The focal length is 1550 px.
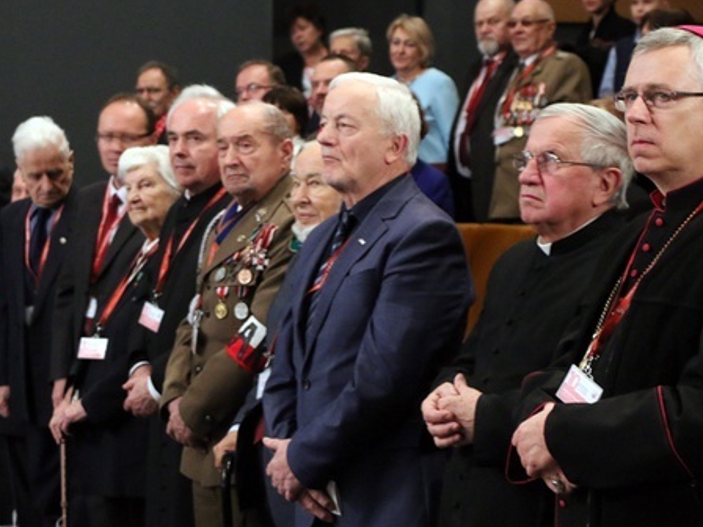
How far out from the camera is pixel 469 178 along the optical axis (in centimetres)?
700

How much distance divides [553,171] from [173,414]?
135 cm

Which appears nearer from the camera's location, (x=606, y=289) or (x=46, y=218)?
(x=606, y=289)

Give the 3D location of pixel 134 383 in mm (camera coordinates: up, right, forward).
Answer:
(-337, -610, 4320)

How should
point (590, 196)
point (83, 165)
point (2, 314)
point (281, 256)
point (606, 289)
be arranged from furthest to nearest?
point (83, 165) > point (2, 314) > point (281, 256) > point (590, 196) > point (606, 289)

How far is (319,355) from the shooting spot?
3254 millimetres

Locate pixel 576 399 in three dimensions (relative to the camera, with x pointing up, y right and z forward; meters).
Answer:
(-0.20, 0.34, 2.32)

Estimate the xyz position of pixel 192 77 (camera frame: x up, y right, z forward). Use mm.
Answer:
(1086, -930, 9006)

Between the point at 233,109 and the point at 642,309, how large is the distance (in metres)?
2.02

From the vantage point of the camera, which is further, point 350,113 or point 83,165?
point 83,165

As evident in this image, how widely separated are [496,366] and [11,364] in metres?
2.70

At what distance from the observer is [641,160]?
2268mm

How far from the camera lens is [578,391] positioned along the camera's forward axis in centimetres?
233

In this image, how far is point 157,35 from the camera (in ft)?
29.4

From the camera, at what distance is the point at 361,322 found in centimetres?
322

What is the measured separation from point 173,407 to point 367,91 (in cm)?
107

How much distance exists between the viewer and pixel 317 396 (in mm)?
3230

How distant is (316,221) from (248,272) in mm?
217

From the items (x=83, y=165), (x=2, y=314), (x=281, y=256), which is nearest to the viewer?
(x=281, y=256)

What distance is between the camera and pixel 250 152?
391cm

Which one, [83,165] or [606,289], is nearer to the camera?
[606,289]

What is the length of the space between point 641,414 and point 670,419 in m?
0.04

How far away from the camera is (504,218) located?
6.50 metres
